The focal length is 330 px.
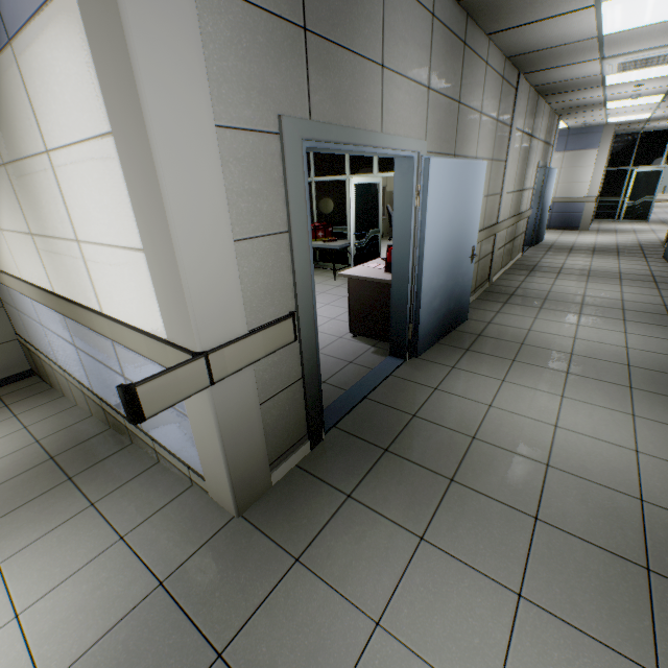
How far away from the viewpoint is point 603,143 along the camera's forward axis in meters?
10.9

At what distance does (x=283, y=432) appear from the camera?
229 centimetres

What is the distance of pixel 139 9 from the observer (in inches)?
44.5

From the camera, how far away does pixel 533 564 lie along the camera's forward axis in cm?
175

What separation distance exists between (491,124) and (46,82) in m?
4.79

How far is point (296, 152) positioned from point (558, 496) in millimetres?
2603

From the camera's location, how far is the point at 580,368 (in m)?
3.49

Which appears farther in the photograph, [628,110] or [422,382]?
[628,110]

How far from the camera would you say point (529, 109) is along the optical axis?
20.0 feet

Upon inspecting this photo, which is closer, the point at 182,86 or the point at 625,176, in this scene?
the point at 182,86

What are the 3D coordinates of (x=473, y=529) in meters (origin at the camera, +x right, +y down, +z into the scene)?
(0.81, 1.13, 1.93)

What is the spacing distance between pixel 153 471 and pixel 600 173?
14961mm

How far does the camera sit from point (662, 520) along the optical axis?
194 centimetres

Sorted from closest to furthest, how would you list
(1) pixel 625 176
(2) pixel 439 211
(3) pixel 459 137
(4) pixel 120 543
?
(4) pixel 120 543
(2) pixel 439 211
(3) pixel 459 137
(1) pixel 625 176

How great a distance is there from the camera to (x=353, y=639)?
58.7 inches

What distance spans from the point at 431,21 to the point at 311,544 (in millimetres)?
3923

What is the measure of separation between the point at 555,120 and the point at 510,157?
16.1ft

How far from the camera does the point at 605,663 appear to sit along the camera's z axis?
4.53 feet

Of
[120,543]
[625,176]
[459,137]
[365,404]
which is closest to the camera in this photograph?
[120,543]

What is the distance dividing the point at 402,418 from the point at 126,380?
222 cm

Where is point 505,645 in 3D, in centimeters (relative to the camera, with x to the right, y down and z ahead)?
(74, 135, 145)

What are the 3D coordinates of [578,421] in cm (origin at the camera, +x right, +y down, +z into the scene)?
(202, 72, 275)

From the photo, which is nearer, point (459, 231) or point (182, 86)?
point (182, 86)
